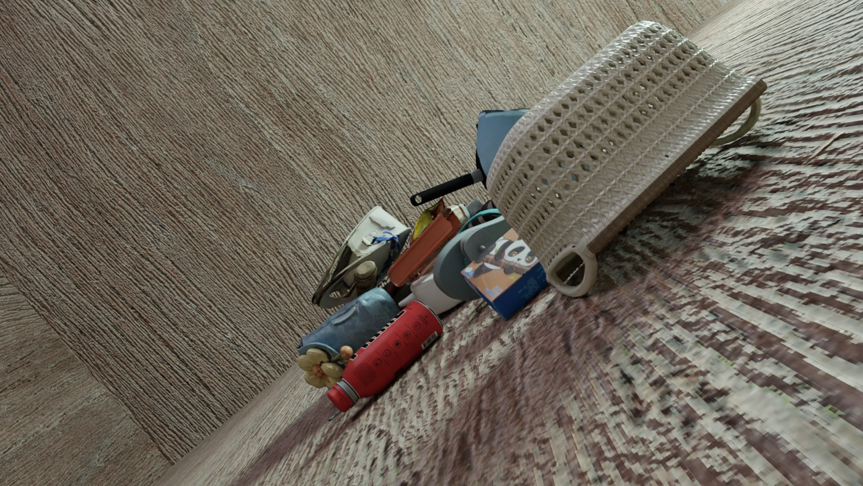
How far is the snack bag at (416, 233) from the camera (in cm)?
109.0
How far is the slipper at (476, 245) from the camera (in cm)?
88.5
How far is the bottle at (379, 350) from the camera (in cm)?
83.5
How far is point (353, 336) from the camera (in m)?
0.949
